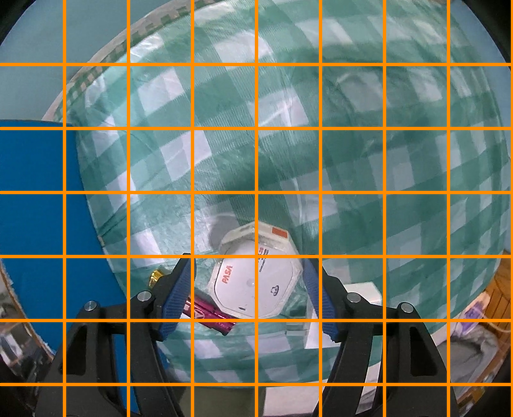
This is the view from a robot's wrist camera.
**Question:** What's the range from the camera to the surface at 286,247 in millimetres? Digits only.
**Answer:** 108

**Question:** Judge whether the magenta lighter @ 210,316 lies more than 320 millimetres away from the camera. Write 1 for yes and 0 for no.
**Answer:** 0

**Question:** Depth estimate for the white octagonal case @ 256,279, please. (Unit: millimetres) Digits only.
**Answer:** 114

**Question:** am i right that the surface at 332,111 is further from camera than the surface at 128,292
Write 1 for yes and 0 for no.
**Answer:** 0

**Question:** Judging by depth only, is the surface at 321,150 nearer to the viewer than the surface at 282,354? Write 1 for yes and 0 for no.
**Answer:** 1

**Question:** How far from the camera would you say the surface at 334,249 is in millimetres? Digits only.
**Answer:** 125

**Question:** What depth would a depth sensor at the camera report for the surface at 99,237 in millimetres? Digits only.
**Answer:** 156

